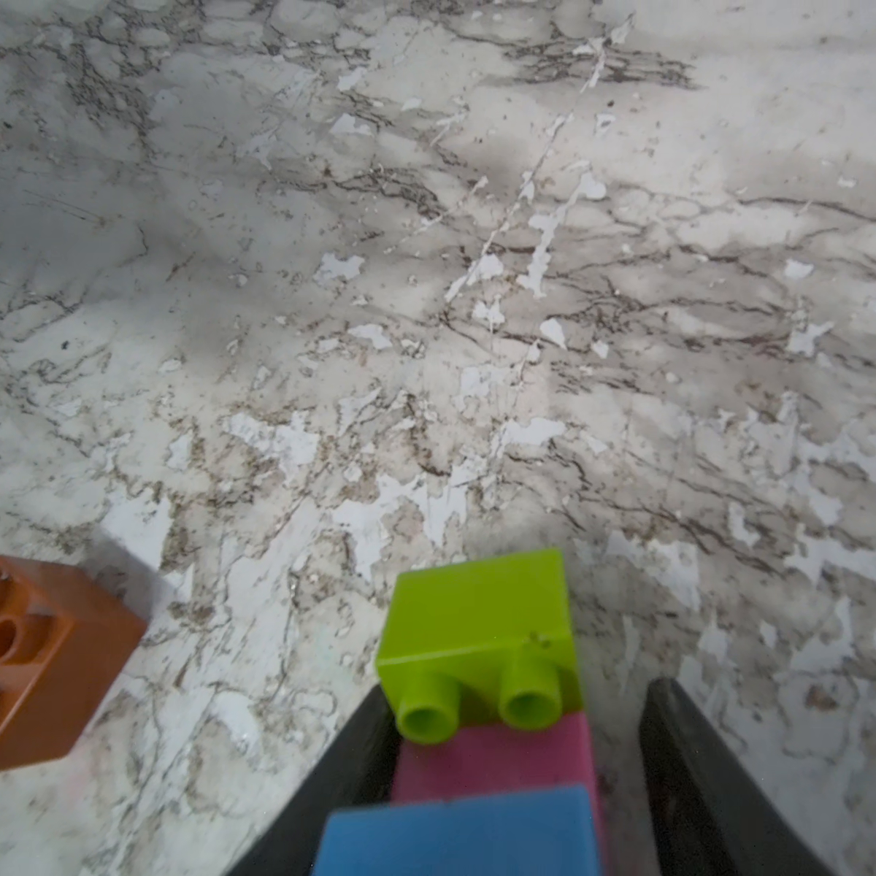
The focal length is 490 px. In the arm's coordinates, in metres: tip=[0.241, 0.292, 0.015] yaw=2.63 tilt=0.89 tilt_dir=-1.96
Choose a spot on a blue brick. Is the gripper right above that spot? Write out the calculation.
Blue brick: pixel (412, 841)
Where the gripper would land: (513, 715)
Offset right in the image ≈ -0.006 m
Offset up in the image ≈ -0.010 m
Image right, in the arm's axes = (cos(yaw), sin(yaw)) = (cos(2.63), sin(2.63)) = (-0.872, 0.490)
Image up, in the arm's axes = (-sin(yaw), cos(yaw)) = (-0.490, -0.872)
Move = offset right × image right + offset up × image up = -0.006 × (-0.872, 0.490) + (-0.010) × (-0.490, -0.872) = (0.010, 0.006) m
Target = tip + move = (0.241, 0.292) + (0.010, 0.006) = (0.251, 0.298) m
Distance to move = √(0.010² + 0.006²) = 0.012 m
Lined up (within 0.02 m)? 0.012 < 0.02, so yes
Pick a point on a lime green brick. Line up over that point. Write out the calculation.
Lime green brick: pixel (474, 661)
Where the gripper would land: (513, 715)
Offset right in the image ≈ -0.004 m
Offset up in the image ≈ 0.008 m
Image right, in the arm's axes = (cos(yaw), sin(yaw)) = (cos(2.63), sin(2.63)) = (-0.872, 0.490)
Image up, in the arm's axes = (-sin(yaw), cos(yaw)) = (-0.490, -0.872)
Move = offset right × image right + offset up × image up = -0.004 × (-0.872, 0.490) + 0.008 × (-0.490, -0.872) = (0.000, -0.009) m
Target = tip + move = (0.241, 0.292) + (0.000, -0.009) = (0.241, 0.283) m
Distance to move = √(0.000² + (-0.009)²) = 0.009 m
Lined up already (within 0.02 m)? 0.009 < 0.02, so yes
